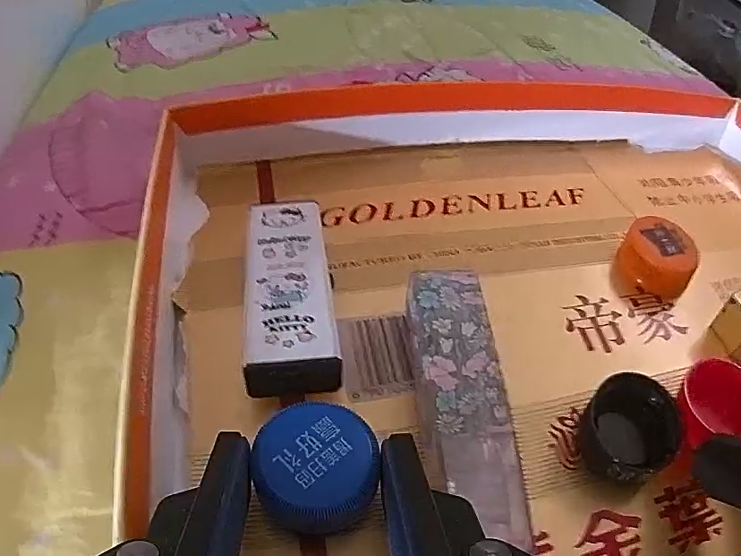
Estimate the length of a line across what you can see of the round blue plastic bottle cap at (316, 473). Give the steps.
Actual size ≈ 3.2 cm
Edges: (316, 401), (316, 536)
Size in the image = 536 - 401 = 135 px
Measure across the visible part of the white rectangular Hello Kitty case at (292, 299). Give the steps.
Actual size ≈ 2.4 cm
Edges: (244, 303), (332, 296)
Size in the image = sqrt((332 - 244)^2 + (303 - 296)^2) = 88 px
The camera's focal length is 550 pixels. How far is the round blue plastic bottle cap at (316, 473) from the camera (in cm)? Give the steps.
Distance = focal length * actual size / size in the image = 550 * 3.2 / 135 = 13.0 cm
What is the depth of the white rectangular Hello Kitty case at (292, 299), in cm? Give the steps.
Distance = focal length * actual size / size in the image = 550 * 2.4 / 88 = 15.0 cm
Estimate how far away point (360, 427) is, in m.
0.12
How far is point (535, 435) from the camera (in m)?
0.14
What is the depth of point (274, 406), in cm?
14.8
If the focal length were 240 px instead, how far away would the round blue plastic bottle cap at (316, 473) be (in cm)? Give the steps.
Distance = focal length * actual size / size in the image = 240 * 3.2 / 135 = 5.7 cm
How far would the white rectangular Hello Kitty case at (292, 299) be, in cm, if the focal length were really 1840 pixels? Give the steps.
Distance = focal length * actual size / size in the image = 1840 * 2.4 / 88 = 50.2 cm
